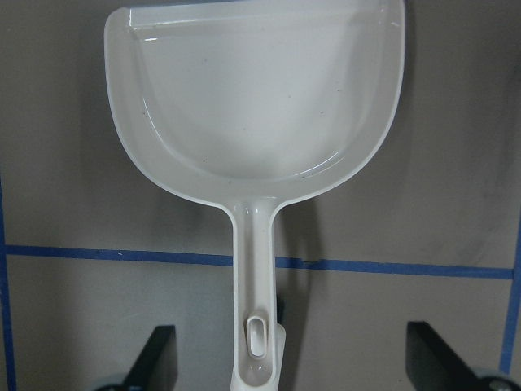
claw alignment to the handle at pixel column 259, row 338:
1 cm left / 5 cm down
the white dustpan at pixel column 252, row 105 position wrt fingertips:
2 cm left / 12 cm up / 18 cm forward
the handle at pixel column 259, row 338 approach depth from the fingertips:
10 cm
